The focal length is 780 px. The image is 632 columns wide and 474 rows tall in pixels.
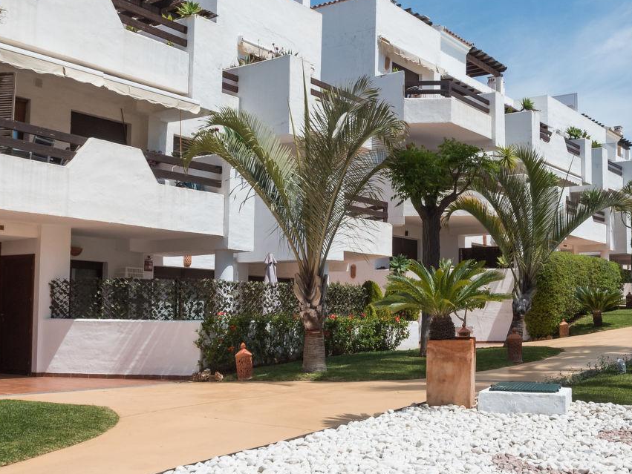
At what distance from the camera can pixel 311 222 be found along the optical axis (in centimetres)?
1483

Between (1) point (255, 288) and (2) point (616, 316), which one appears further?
(2) point (616, 316)

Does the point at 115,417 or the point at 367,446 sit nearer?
the point at 367,446

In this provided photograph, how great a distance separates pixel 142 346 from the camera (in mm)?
16457

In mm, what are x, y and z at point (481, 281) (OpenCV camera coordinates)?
(2508, 685, 11565)

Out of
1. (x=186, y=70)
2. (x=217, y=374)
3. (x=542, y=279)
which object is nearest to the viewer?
(x=217, y=374)

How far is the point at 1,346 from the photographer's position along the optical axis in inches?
662

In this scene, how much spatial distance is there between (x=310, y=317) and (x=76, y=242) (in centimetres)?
702

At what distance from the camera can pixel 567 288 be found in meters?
25.0

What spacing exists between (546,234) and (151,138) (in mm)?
9898

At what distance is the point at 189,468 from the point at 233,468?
15.5 inches

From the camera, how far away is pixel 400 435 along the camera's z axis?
27.7ft

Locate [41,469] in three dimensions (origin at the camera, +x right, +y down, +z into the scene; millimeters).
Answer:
(-2437, 2101, 7127)

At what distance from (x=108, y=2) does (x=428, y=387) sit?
11.3 m

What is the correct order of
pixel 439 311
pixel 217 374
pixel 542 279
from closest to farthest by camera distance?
pixel 439 311, pixel 217 374, pixel 542 279

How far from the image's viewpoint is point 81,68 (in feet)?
53.1

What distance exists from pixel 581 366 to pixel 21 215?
1122cm

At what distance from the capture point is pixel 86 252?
19.2 m

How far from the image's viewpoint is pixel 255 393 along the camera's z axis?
12305 mm

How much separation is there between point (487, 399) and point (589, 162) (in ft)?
103

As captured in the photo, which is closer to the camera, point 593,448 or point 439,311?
point 593,448

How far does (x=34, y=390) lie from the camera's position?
1385 centimetres

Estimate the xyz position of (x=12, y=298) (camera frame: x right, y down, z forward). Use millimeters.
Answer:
(-6278, 1326, 16854)
